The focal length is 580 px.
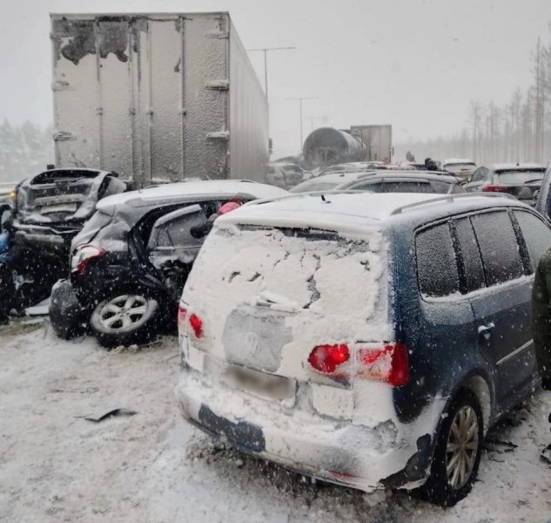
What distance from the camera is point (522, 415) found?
13.9 ft

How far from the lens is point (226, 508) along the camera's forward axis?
3.13 metres

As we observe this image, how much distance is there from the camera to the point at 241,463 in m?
3.57

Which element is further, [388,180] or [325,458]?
[388,180]

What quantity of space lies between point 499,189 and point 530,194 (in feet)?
2.51

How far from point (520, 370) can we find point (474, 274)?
0.81 meters

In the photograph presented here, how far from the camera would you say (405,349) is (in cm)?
268

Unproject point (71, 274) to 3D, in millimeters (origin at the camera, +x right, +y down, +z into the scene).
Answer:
(-2044, 127, 5789)

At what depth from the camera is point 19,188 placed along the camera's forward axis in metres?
7.48

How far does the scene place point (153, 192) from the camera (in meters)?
6.36

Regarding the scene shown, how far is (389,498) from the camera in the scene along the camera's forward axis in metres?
3.19

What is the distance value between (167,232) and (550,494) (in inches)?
166

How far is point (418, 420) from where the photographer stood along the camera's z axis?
2.75 m

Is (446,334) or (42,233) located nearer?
(446,334)

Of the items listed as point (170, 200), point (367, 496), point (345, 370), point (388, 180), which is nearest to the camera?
point (345, 370)

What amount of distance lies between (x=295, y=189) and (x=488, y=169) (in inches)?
305

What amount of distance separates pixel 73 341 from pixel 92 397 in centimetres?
162

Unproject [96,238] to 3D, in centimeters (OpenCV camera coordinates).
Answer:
(-184, -24, 592)

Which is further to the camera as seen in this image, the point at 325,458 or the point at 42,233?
the point at 42,233

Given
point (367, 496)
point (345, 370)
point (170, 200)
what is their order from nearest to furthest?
point (345, 370) < point (367, 496) < point (170, 200)

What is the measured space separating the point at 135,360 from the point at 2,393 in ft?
3.93

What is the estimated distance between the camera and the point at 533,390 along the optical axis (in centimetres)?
397

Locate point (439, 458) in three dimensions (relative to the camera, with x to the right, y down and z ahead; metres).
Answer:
(0.83, 0.99, 2.91)
